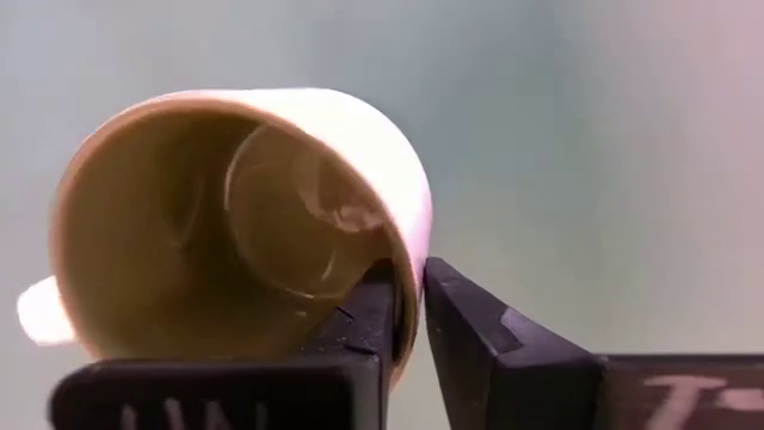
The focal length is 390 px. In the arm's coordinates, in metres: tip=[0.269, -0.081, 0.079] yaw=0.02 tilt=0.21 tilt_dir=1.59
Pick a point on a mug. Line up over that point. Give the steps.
Mug: pixel (240, 195)
Going straight down, the gripper lands at: (420, 282)
Error right in the picture ≈ -0.062 m
Error up in the picture ≈ 0.021 m
Picture right, in the arm's axes = (cos(yaw), sin(yaw)) = (cos(0.02), sin(0.02)) = (1.000, 0.020)
Picture up, in the arm's axes = (-sin(yaw), cos(yaw)) = (-0.020, 1.000)
Move = error right × picture right + error up × picture up = -0.062 × (1.000, 0.020) + 0.021 × (-0.020, 1.000) = (-0.062, 0.020) m
Target = tip + move = (0.269, -0.081) + (-0.062, 0.020) = (0.207, -0.061) m
Length of the move = √((-0.062)² + 0.020²) = 0.065 m
Lined up before moving (within 0.02 m)? 0.065 ≥ 0.02, so no
